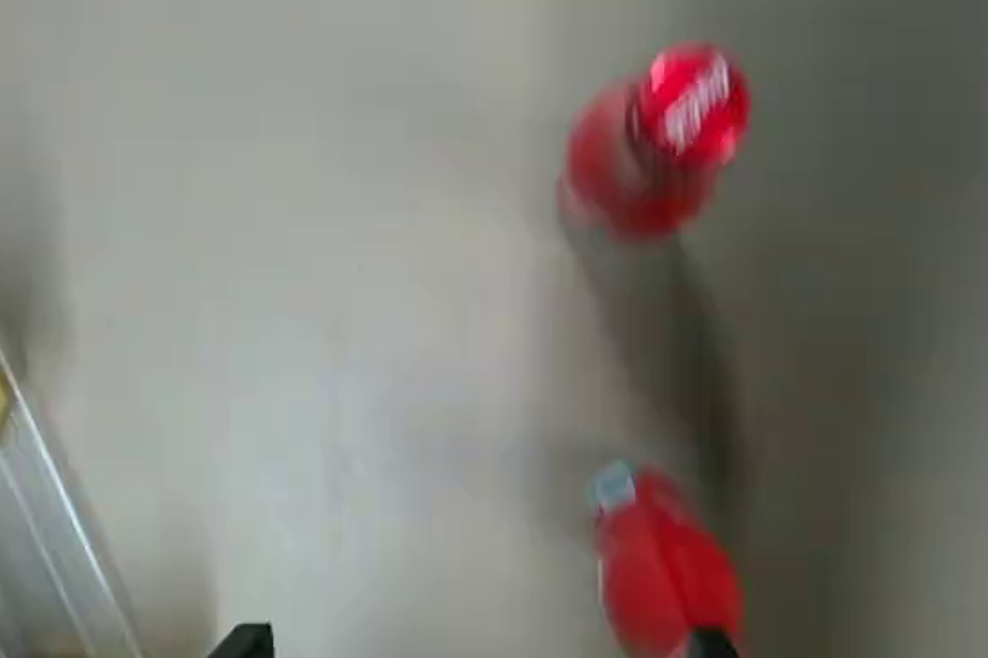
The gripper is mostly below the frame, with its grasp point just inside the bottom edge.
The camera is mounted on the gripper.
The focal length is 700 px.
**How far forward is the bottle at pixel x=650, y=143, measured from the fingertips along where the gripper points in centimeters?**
2.8 centimetres

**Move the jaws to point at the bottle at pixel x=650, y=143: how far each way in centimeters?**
right 3.9 centimetres, then up 11.3 centimetres

